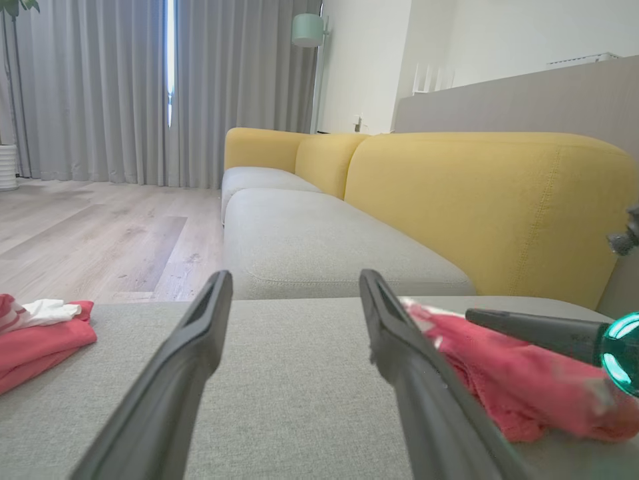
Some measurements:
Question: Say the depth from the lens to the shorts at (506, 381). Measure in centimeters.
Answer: 25.5 cm

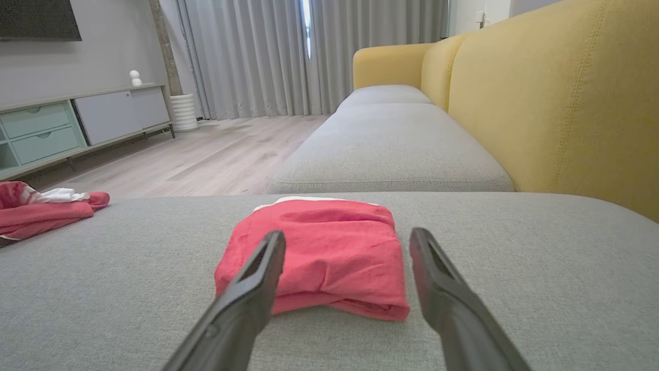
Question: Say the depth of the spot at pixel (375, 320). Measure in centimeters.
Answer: 23.7 cm

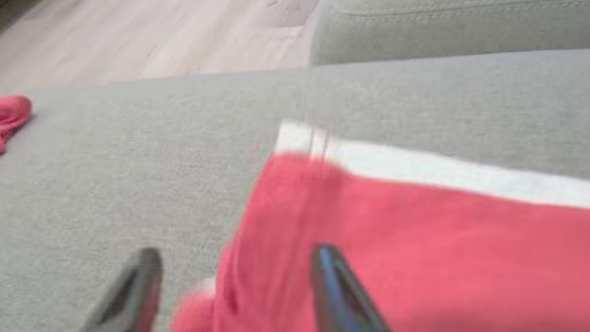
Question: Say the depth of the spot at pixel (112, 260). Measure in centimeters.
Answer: 23.5 cm

